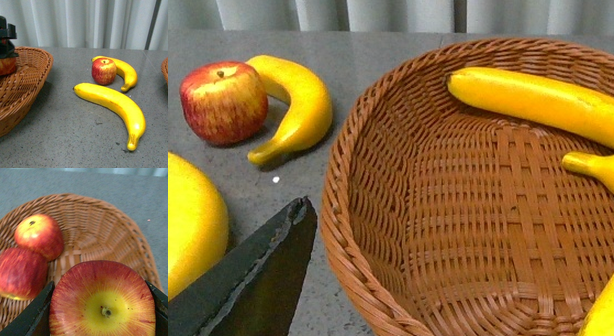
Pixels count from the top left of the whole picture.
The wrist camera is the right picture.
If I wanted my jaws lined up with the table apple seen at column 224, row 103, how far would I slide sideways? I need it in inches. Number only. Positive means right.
-7.6

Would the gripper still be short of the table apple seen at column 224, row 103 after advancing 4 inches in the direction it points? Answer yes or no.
Yes.

